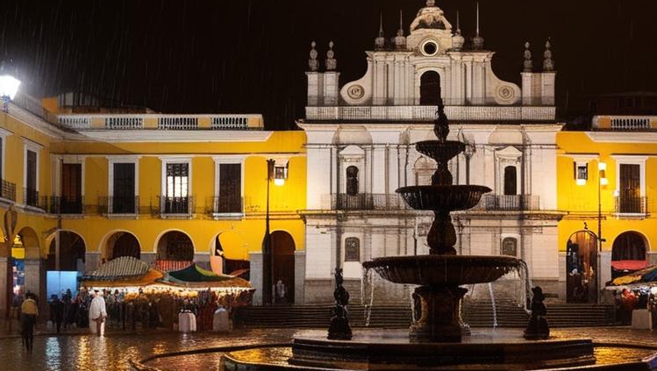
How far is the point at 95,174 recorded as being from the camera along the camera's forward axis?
38.8 m

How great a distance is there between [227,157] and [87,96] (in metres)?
15.7

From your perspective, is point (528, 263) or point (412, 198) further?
point (528, 263)

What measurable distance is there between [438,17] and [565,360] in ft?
92.3

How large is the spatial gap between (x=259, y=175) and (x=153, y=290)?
7.56 m

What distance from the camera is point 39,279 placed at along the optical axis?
3556 centimetres

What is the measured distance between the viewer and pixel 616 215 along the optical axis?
3636cm

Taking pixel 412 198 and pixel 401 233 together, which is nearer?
pixel 412 198

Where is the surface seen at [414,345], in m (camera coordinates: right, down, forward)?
(0.93, 1.74, 10.40)

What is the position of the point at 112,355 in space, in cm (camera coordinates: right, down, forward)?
(-349, 278, 1606)

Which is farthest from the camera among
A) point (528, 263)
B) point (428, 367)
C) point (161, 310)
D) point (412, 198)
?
point (528, 263)

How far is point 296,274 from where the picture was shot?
1470 inches

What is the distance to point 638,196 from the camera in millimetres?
36480

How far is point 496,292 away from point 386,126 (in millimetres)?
7708

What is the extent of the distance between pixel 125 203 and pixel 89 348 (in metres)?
20.9

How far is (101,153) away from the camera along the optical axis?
127ft

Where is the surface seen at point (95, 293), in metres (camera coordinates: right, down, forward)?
(-7.07, 3.32, 30.33)

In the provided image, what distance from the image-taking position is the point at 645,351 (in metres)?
14.4

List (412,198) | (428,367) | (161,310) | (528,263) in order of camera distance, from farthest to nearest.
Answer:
(528,263) → (161,310) → (412,198) → (428,367)

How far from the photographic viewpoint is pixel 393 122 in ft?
121

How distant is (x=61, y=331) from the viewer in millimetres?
26163

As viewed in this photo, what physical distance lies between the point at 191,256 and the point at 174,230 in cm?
153
